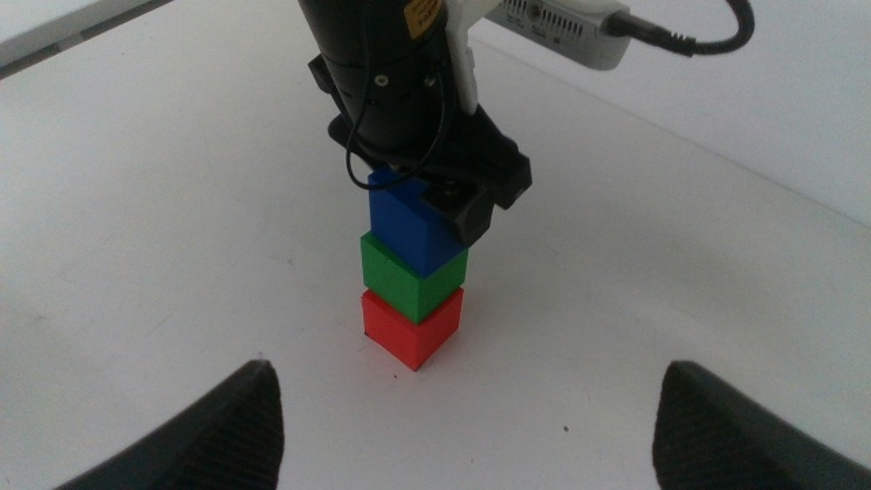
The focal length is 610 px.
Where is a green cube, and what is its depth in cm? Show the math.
Location: (413, 293)
Opposite edges: (363, 273), (456, 289)
Size in pixels = √((456 − 363)² + (289 − 273)²) = 94 px
True size ≈ 6.1 cm
Depth = focal length × true size / size in pixels = 610 × 6.1 / 94 = 39.6 cm
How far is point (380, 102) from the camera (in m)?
0.260
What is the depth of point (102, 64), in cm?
62.6
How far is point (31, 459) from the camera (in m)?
0.388
